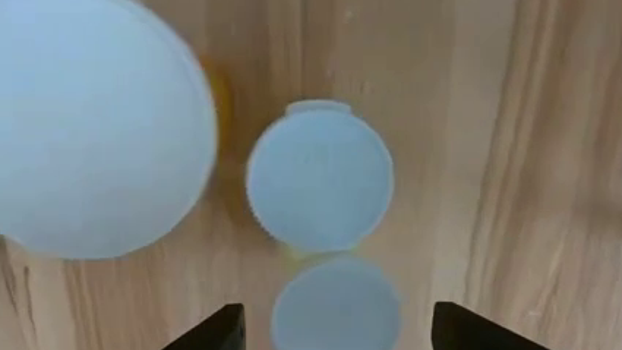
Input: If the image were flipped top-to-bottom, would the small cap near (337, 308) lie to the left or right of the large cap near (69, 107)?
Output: Right
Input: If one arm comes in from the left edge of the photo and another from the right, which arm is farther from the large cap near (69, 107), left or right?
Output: Right
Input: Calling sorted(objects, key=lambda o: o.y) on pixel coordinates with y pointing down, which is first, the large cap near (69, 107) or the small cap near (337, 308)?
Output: The large cap
